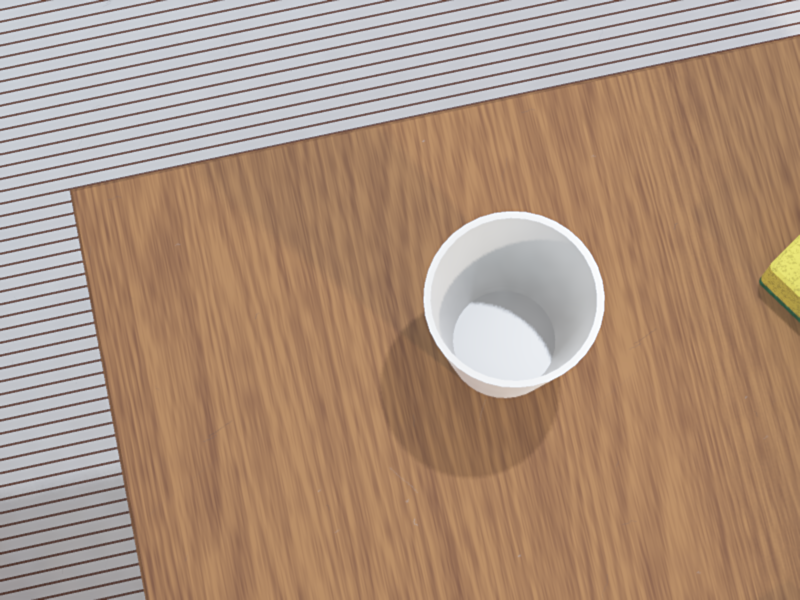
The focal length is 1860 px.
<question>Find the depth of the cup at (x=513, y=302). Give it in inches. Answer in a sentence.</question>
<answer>The cup at (x=513, y=302) is at a depth of 39.4 in.</answer>
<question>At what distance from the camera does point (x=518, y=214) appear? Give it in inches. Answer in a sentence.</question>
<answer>By my estimate, point (x=518, y=214) is 35.7 in from the camera.</answer>
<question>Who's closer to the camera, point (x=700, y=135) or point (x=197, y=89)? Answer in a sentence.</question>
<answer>Measured from the camera, the closer of point (x=700, y=135) and point (x=197, y=89) is point (x=700, y=135).</answer>
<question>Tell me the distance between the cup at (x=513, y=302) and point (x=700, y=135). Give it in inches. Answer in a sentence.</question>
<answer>The Euclidean distance from the cup at (x=513, y=302) to point (x=700, y=135) measures 5.6 in.</answer>
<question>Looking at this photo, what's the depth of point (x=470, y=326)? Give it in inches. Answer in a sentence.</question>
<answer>In camera coordinates, point (x=470, y=326) has a depth of 39.3 in.</answer>
